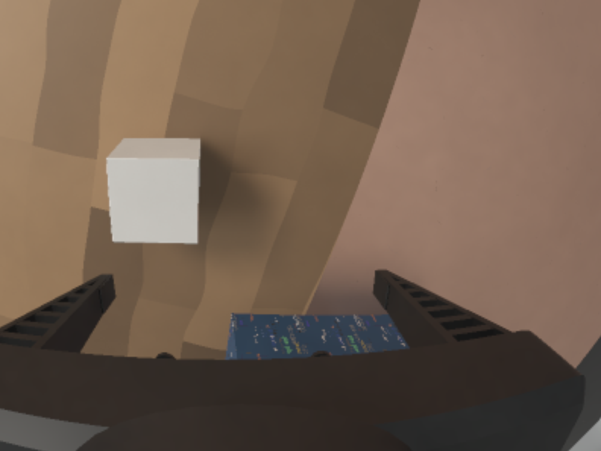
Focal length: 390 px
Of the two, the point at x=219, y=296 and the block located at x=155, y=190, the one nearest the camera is the block located at x=155, y=190.
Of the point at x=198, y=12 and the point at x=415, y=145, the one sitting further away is the point at x=415, y=145.
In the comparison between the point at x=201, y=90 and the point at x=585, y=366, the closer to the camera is the point at x=201, y=90.
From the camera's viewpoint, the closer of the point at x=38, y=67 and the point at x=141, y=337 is the point at x=38, y=67.
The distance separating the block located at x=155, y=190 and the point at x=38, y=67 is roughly 0.118 meters.
